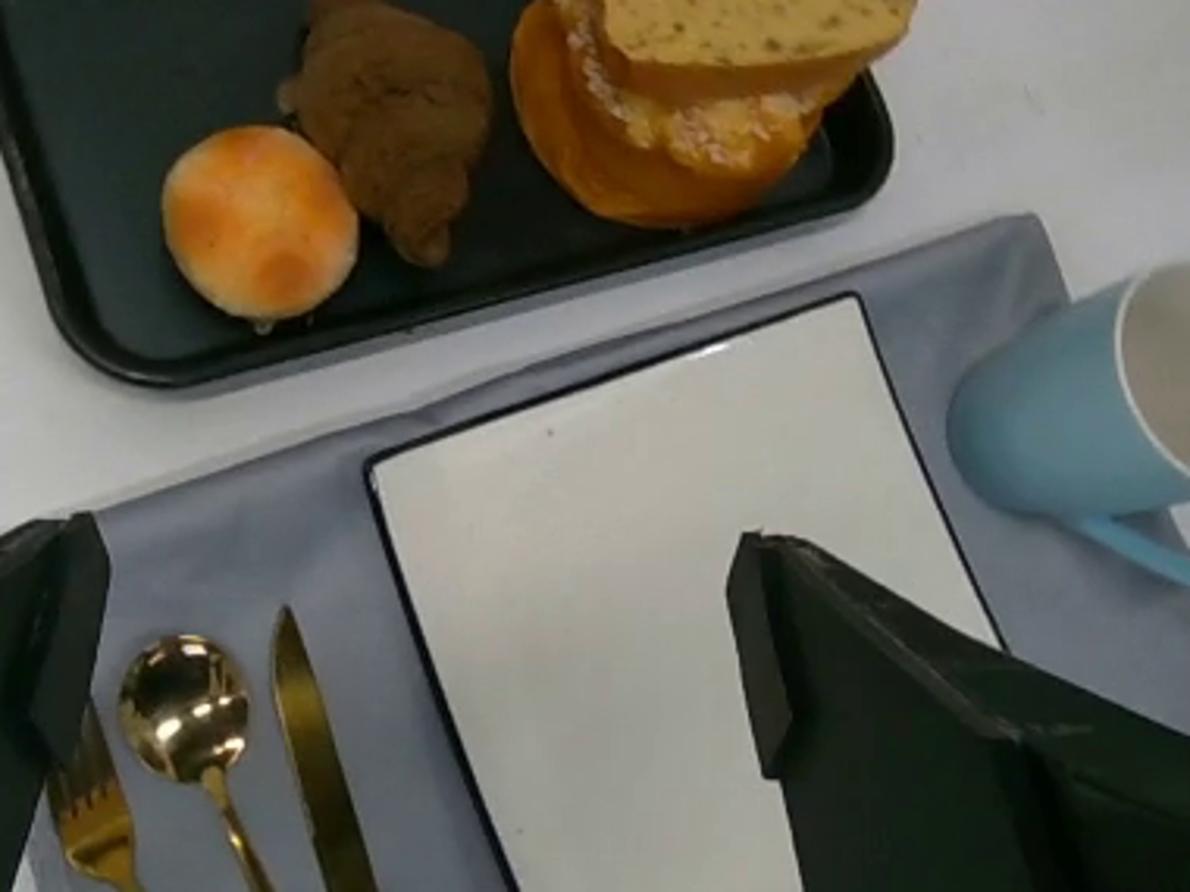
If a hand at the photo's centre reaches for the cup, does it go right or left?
right
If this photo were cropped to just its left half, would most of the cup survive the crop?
no
